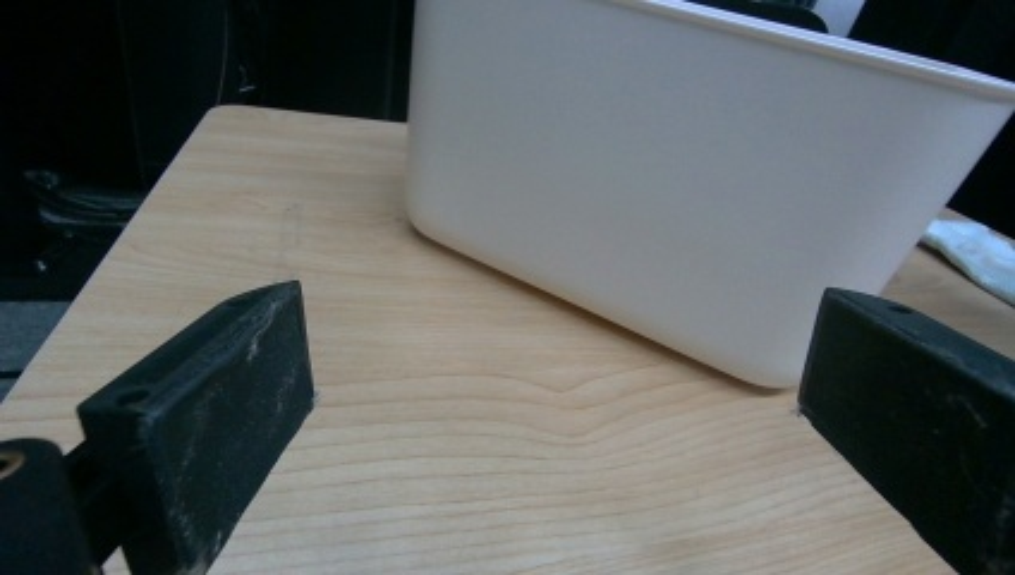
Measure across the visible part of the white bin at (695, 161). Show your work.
Physical span ≈ 23.0 cm
Opposite edges: (410, 111), (916, 240)
Span in pixels = √((916 - 410)² + (240 - 111)²) = 522 px
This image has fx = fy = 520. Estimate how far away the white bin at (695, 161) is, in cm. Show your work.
Depth = focal length · physical span / span in pixels = 520 · 23.0 / 522 = 22.9 cm
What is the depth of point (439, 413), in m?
0.204
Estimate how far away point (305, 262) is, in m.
0.274
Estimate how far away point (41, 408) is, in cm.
17.4
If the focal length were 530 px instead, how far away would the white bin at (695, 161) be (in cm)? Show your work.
Depth = focal length · physical span / span in pixels = 530 · 23.0 / 522 = 23.4 cm
